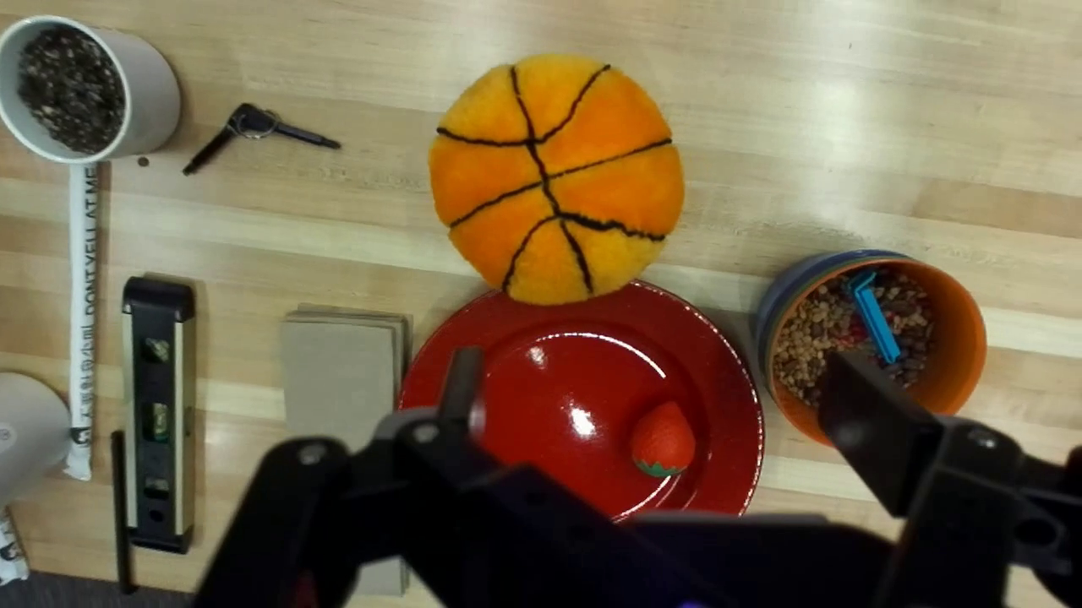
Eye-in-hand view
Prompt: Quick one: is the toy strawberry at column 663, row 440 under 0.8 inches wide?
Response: no

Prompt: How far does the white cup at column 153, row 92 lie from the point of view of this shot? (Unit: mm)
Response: around 364 millimeters

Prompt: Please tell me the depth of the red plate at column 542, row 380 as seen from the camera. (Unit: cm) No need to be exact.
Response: around 43 centimeters

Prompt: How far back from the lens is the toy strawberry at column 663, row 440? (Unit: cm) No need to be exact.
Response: around 42 centimeters

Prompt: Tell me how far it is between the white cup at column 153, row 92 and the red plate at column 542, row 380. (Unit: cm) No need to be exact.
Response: around 30 centimeters

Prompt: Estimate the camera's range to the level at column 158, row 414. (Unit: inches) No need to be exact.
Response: around 18 inches

